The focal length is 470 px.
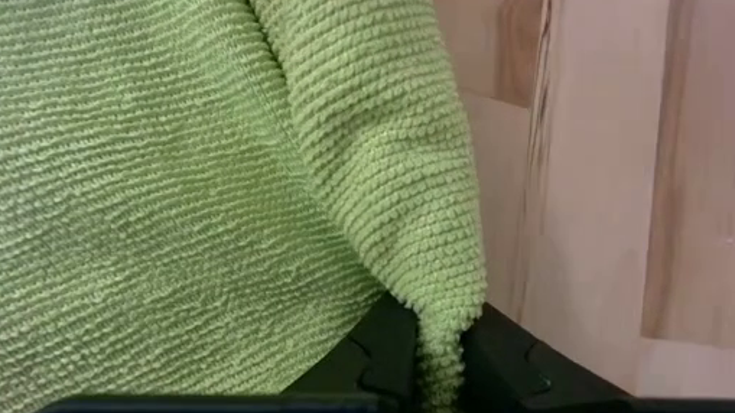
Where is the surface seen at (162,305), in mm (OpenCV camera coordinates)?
(-38, 18, 87)

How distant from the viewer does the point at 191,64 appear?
0.303 ft

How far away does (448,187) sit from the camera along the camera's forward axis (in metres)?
0.089

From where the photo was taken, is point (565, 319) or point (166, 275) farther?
point (565, 319)

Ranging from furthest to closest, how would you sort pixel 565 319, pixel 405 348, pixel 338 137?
pixel 565 319 > pixel 338 137 > pixel 405 348

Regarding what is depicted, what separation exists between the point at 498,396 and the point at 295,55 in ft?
0.227

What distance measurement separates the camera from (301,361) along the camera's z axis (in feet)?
0.305

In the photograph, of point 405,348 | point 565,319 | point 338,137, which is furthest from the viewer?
point 565,319

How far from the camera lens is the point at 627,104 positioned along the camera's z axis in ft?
0.398

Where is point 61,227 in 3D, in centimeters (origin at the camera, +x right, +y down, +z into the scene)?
(-5.3, 0.4, 8.3)

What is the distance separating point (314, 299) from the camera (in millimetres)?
95

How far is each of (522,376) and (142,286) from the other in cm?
6.7

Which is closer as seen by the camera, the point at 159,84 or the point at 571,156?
the point at 159,84

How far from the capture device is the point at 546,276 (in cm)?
11.2

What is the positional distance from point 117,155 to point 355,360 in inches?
2.27

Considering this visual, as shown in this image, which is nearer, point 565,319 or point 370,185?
point 370,185

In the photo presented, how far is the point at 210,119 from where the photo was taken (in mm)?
93

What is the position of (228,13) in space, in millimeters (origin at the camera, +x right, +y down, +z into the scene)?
(-27, -37, 93)

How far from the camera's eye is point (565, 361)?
6.6 cm

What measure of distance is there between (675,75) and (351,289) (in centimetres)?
10.8

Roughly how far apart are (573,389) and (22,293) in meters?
0.089

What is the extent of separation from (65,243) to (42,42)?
36mm

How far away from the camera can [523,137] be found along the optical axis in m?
0.113
